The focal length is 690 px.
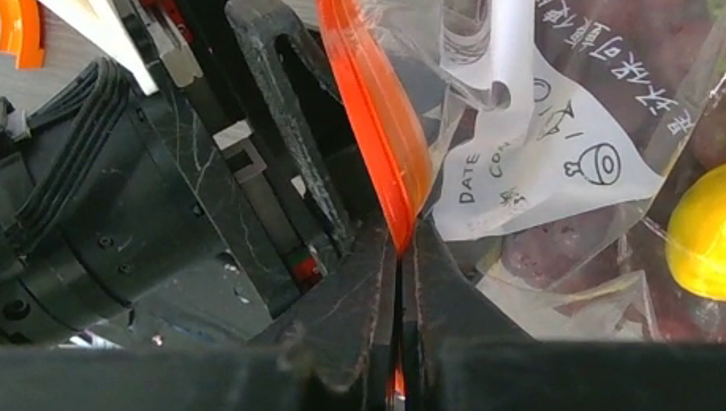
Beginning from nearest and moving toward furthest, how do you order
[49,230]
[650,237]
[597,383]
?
[597,383]
[49,230]
[650,237]

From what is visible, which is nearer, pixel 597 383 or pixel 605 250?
pixel 597 383

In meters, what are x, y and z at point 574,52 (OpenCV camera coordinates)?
(0.071, -0.051, 0.221)

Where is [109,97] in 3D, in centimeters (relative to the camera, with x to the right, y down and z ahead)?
(-6.5, -2.8, 18.0)

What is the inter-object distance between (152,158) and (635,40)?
6.18 inches

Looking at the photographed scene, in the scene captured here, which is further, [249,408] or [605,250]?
[605,250]

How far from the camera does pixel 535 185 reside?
7.83 inches

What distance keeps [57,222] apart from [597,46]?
0.170 m

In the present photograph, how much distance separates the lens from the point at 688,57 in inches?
8.52

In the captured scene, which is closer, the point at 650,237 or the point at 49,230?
the point at 49,230

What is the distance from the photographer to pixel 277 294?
0.180 metres

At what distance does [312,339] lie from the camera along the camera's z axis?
0.272ft

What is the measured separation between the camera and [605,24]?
0.222 meters

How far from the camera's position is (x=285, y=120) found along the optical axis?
151 mm

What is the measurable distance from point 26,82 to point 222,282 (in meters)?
0.247

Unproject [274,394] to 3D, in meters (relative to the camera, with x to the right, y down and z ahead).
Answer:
(-0.004, 0.009, 0.036)

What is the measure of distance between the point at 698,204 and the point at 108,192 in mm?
169

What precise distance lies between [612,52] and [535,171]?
0.057 metres

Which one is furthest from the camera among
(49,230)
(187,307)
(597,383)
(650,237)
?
(187,307)

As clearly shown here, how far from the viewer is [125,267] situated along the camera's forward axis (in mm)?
183

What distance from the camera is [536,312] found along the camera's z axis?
0.787 feet

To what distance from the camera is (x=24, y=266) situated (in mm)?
175

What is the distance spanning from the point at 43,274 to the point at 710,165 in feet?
0.670
